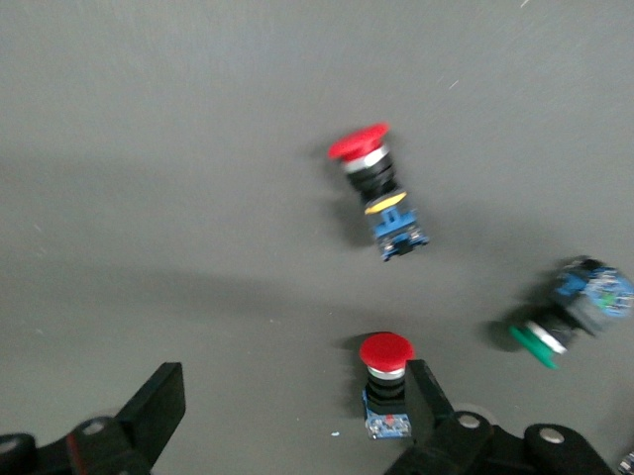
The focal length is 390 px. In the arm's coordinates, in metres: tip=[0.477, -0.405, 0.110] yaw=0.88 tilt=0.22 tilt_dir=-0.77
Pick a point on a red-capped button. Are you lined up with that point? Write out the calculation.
Red-capped button: at (362, 142)
Going straight down, the gripper lands at: (308, 277)
Offset right in the picture ≈ 0.035 m
Offset up in the picture ≈ 0.096 m
Picture right, in the arm's axes = (cos(yaw), sin(yaw)) = (cos(0.88), sin(0.88)) = (0.637, 0.771)
Picture up, in the arm's axes = (-sin(yaw), cos(yaw)) = (-0.771, 0.637)
Move = offset right * picture right + offset up * picture up = 0.035 * (0.637, 0.771) + 0.096 * (-0.771, 0.637) = (-0.052, 0.088) m
Goal = tip + move = (0.477, -0.405) + (-0.052, 0.088) = (0.425, -0.317) m
Length of the move = sqrt((-0.052)^2 + 0.088^2) = 0.102 m
Lined up (within 0.02 m)? 0.102 >= 0.02, so no
